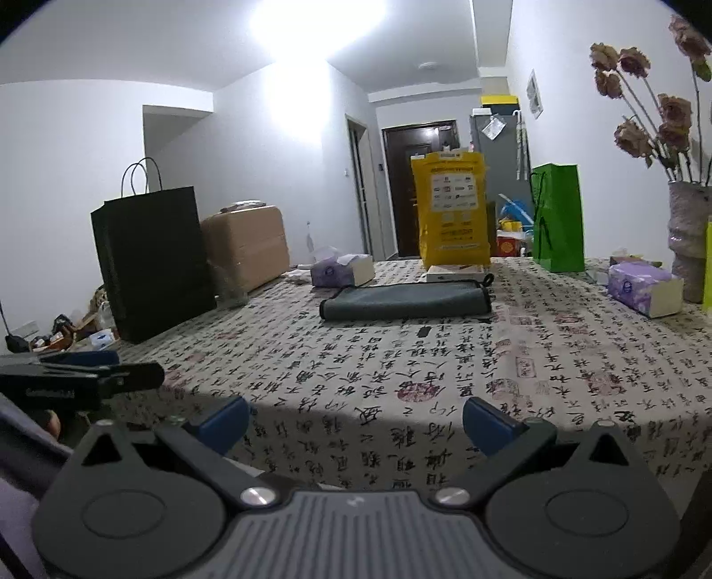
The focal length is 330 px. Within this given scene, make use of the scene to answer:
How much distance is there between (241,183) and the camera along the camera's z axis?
130.26 inches

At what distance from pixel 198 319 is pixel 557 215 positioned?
2.944 feet

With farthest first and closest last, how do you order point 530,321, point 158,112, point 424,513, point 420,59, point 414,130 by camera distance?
point 414,130, point 420,59, point 158,112, point 530,321, point 424,513

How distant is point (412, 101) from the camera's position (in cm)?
424.2

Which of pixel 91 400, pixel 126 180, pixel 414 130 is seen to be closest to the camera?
pixel 91 400

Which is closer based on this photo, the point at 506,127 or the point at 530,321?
the point at 530,321

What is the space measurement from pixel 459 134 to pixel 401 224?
1734 millimetres

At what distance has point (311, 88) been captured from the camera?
107.18 inches

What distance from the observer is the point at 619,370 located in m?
0.29

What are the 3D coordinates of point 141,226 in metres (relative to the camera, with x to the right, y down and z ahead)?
(-0.478, -0.209, 0.597)

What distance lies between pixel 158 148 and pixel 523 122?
4.54m

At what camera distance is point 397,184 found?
4851mm

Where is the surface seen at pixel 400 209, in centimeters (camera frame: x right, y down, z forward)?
(66.5, -175.5, 498.6)

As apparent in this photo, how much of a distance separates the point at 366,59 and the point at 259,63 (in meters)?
1.25

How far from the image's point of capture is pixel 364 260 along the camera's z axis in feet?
2.67

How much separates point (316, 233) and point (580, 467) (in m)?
3.35

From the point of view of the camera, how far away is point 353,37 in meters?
2.42

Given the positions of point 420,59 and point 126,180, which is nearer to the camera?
point 126,180

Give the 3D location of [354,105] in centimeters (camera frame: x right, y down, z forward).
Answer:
(-4.8, -287.6, 374.2)

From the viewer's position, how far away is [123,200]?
54.9cm

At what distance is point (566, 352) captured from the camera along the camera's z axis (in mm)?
355

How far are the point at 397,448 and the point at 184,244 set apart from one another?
0.68 metres
